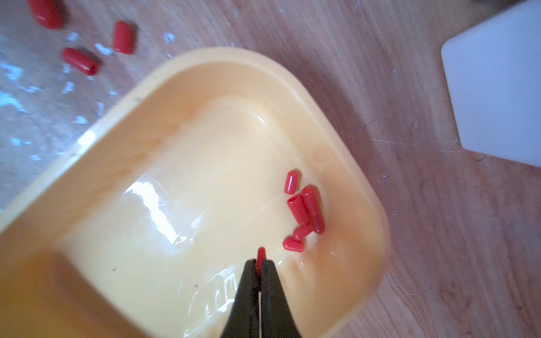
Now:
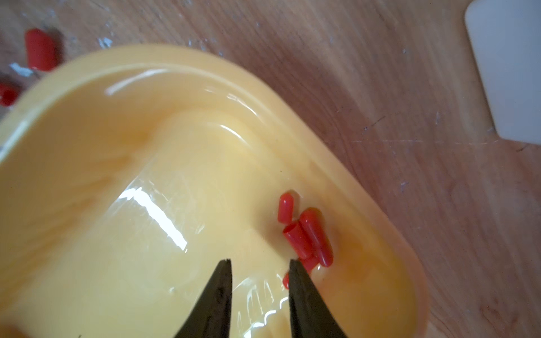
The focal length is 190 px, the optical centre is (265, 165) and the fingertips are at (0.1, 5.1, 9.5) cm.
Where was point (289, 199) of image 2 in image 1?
[294, 176]
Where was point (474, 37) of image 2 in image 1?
[447, 68]
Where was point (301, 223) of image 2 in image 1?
[302, 196]
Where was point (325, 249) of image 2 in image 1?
[319, 219]
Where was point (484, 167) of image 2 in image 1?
[450, 171]
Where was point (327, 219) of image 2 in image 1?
[322, 196]
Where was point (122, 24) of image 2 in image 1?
[184, 25]
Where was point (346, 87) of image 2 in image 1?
[347, 93]
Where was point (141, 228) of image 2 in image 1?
[176, 184]
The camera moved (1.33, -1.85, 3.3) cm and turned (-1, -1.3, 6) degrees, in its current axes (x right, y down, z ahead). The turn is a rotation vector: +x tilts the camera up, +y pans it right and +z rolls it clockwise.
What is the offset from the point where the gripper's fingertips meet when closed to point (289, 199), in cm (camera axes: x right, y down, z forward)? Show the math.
Same point in image 1: (294, 176)
Lens distortion: small
With the camera's turn undone = (294, 176) rotated by (1, 1.3, -6) degrees = (299, 169)
Shift in y = 169 - 199 = -30 px
Pixels from centre = 169 - 165 = 4 px
Depth = (focal length * move down - pixels from centre * move ahead) / shift = (190 * (-1.85) - 4 * 3.3) / (-30) = (-351.5 - 13.2) / (-30) = -364.7 / (-30) = 12.2 cm
Right of the camera = (x - centre x) * depth / focal length = (289 - 265) * 12.2 / 190 = 1.5 cm
Down from the camera = (y - centre y) * depth / focal length = (199 - 165) * 12.2 / 190 = 2.2 cm
Offset = (right, down, depth) - fingertips = (1.5, 2.2, 12.2) - (0.1, 5.1, 9.5) = (1.4, -2.9, 2.7) cm
Between the fingers? no
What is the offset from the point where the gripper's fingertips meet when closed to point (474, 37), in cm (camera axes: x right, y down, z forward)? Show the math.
Same point in image 1: (447, 68)
Lens distortion: small
With the camera's turn undone = (447, 68) rotated by (1, 1.3, -6) degrees = (446, 42)
Shift in x = 446 - 474 = -28 px
Pixels from centre = 446 - 265 = 181 px
Depth = (focal length * move right - pixels from centre * move ahead) / shift = (190 * 1.33 - 181 * 3.3) / (-28) = (252.7 - 597.3) / (-28) = -344.6 / (-28) = 12.3 cm
Right of the camera ≈ 13.6 cm
Down from the camera ≈ -7.7 cm
Offset = (right, down, depth) - fingertips = (13.6, -7.7, 12.3) - (0.1, 5.1, 9.5) = (13.5, -12.8, 2.8) cm
Between the fingers? no
